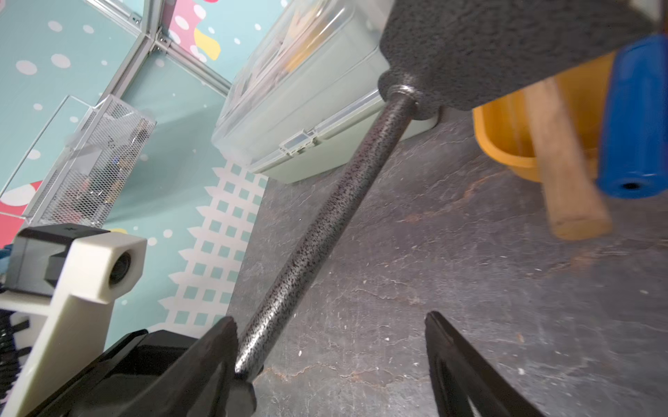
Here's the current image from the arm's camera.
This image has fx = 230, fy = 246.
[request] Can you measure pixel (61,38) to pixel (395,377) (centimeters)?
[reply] 89.2 cm
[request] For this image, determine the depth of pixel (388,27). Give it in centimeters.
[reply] 12.7 cm
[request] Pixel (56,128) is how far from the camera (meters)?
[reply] 0.500 m
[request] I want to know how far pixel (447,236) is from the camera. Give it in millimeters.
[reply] 286 mm
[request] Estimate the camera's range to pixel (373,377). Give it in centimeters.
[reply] 29.1 cm
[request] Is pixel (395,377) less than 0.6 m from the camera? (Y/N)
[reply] Y
